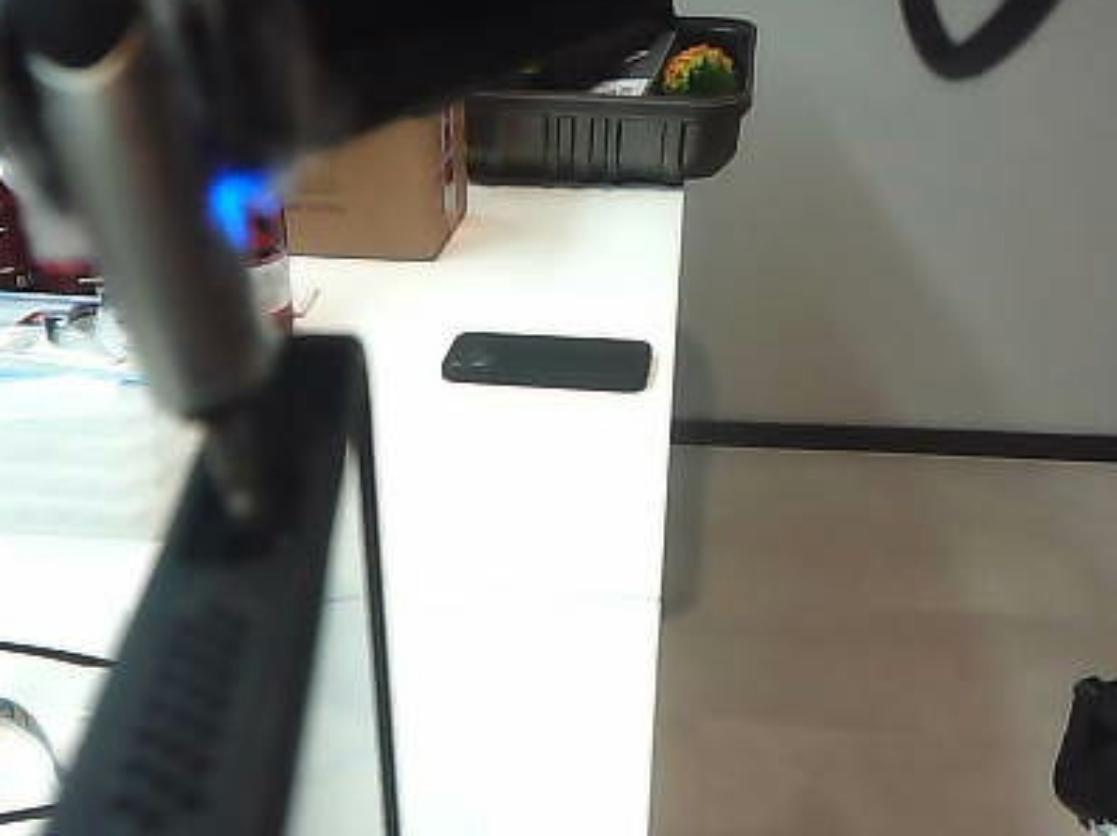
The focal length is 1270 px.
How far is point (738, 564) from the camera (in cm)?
204.3
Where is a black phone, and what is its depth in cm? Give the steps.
Location: (496, 361)
Edge pixels: (446, 355), (648, 367)
Apparent size = √((648 − 446)² + (367 − 355)²) = 202 px
Actual size ≈ 16.2 cm
Distance = focal length × actual size / apparent size = 1270 × 16.2 / 202 = 101.9 cm
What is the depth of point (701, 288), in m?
2.25
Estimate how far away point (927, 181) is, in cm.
208.5
